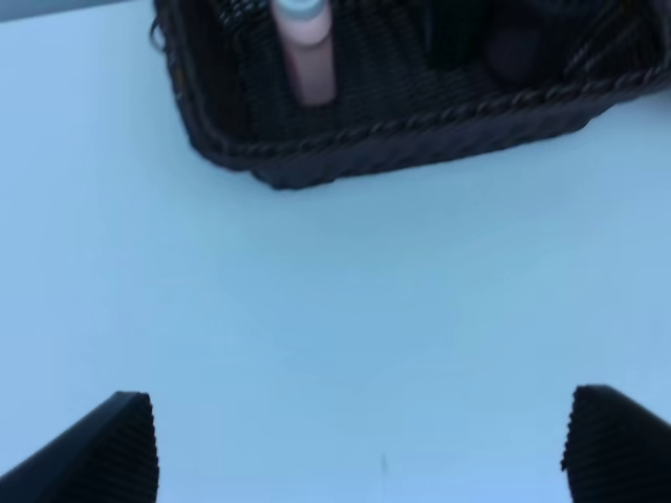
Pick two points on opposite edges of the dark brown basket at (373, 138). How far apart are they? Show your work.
Physical span: about 27.4 cm
Edge pixels: (175, 94), (641, 94)
Apparent span = 641 - 175 = 466 px
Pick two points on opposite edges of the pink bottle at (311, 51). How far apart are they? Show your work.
Physical span: about 3.2 cm
Edge pixels: (285, 53), (333, 50)
Apparent span = sqrt((333 - 285)^2 + (53 - 50)^2) = 48 px
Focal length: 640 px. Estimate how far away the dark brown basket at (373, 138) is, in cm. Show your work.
Distance from the camera = focal length * physical span / apparent span = 640 * 27.4 / 466 = 37.6 cm
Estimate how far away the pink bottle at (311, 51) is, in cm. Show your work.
Distance from the camera = focal length * physical span / apparent span = 640 * 3.2 / 48 = 42.7 cm
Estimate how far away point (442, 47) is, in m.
0.471
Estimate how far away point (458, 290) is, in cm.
43.0
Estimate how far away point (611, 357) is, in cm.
41.8
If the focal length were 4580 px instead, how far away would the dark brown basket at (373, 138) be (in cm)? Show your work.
Distance from the camera = focal length * physical span / apparent span = 4580 * 27.4 / 466 = 269.3 cm
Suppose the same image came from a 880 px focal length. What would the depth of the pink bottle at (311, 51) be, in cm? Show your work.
Distance from the camera = focal length * physical span / apparent span = 880 * 3.2 / 48 = 58.7 cm
